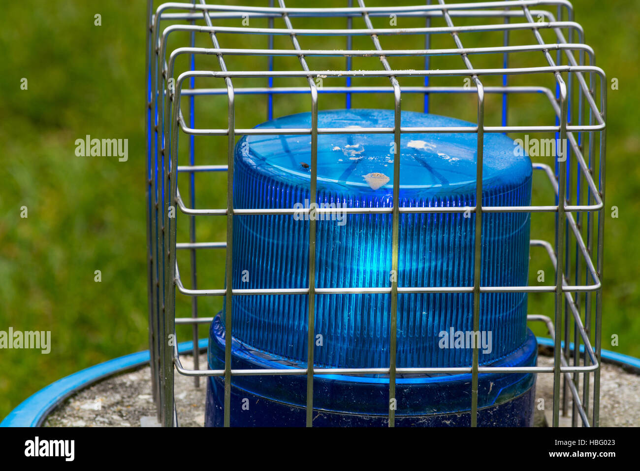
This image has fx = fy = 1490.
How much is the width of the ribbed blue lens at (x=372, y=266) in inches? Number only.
6.7
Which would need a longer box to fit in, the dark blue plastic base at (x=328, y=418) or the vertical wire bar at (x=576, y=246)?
vertical wire bar
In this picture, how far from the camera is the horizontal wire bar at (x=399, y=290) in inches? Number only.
27.0
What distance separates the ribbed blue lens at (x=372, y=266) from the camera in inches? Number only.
28.0
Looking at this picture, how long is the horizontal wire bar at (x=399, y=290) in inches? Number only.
7.5
